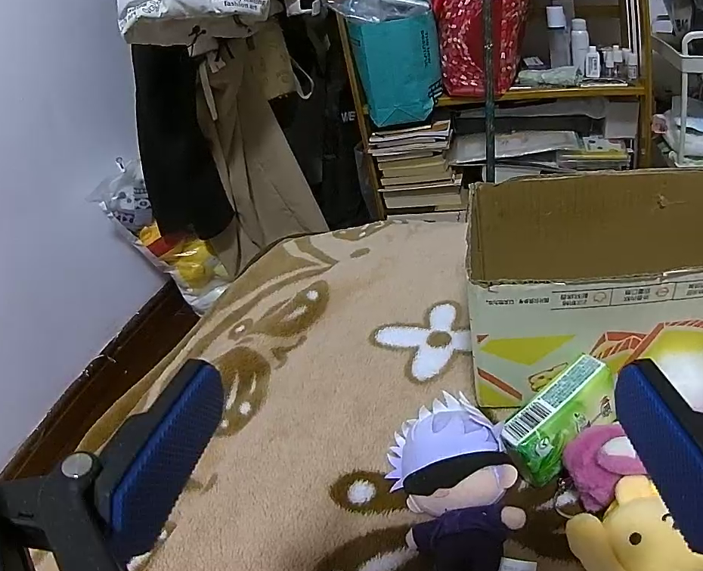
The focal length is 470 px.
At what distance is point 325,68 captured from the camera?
113.5cm

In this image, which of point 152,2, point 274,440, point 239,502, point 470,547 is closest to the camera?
point 470,547

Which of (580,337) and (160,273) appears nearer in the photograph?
(580,337)

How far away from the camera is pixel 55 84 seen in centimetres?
88.3

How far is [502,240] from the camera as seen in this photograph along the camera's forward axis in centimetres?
38.6

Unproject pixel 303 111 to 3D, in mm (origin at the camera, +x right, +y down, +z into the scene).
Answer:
(-133, -443, 1142)

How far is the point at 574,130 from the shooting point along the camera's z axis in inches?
38.84

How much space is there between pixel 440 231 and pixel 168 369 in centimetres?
34.8

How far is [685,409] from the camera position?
74 millimetres

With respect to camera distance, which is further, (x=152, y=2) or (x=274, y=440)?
(x=152, y=2)

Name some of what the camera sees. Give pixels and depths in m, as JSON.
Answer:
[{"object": "yellow plush", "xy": [638, 556], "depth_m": 0.168}, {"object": "green tissue pack", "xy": [559, 415], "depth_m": 0.240}, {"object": "pink plush", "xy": [599, 461], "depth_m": 0.210}, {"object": "cluttered shelf", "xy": [487, 37], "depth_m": 0.811}]

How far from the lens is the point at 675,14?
2.231ft

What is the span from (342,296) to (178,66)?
2.388ft

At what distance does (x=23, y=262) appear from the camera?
89.2 centimetres

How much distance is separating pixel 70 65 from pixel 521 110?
1.118 metres

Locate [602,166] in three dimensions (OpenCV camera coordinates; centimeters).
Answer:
(59.1, -27.5, 96.1)

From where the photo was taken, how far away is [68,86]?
91.2 centimetres

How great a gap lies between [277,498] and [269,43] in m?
0.997
